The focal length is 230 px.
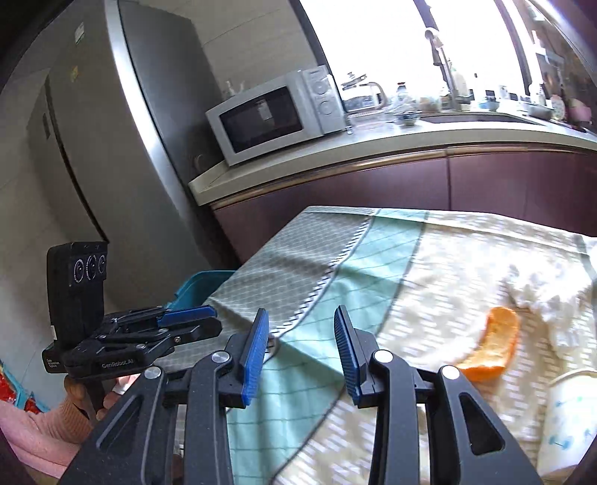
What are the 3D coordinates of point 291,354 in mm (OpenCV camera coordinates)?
(-9, 95, 213)

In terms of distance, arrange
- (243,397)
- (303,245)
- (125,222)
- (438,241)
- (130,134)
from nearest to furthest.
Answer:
(243,397) < (438,241) < (303,245) < (130,134) < (125,222)

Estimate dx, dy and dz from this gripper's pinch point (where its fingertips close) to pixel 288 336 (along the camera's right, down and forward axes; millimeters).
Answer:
(-13, 44, 96)

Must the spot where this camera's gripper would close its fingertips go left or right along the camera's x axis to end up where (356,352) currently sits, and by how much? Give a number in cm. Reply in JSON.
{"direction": "right", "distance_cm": 2.0}

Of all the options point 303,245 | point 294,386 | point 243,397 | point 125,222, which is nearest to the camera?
point 243,397

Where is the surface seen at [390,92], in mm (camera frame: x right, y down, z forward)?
(436, -796, 826)

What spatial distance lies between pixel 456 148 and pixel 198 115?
898 mm

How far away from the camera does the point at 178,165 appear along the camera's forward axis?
1.975 feet

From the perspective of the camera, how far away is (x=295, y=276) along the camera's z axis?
30.9 cm

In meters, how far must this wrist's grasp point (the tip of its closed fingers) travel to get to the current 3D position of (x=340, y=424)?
0.101

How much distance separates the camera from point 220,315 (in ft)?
0.951

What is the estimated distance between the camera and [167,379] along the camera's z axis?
63 millimetres

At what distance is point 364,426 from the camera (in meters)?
0.137

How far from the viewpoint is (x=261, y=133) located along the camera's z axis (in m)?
0.699

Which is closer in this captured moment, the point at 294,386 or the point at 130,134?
the point at 294,386

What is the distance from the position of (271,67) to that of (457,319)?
117.8 centimetres

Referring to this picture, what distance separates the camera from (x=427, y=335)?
179 millimetres

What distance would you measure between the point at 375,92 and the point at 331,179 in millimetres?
584

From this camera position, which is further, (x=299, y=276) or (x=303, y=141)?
(x=303, y=141)

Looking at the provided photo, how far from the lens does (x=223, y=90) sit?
870 mm

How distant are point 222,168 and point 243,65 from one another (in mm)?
591

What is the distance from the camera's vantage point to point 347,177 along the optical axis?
56.3cm

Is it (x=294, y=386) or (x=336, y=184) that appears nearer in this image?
(x=294, y=386)

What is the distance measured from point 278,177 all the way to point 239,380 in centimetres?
58.1

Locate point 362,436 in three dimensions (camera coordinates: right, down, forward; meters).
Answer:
(0.047, 0.135, 0.130)

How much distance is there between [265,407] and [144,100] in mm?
797

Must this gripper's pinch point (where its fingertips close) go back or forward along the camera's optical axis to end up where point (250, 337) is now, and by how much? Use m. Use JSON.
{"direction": "back", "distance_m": 0.039}
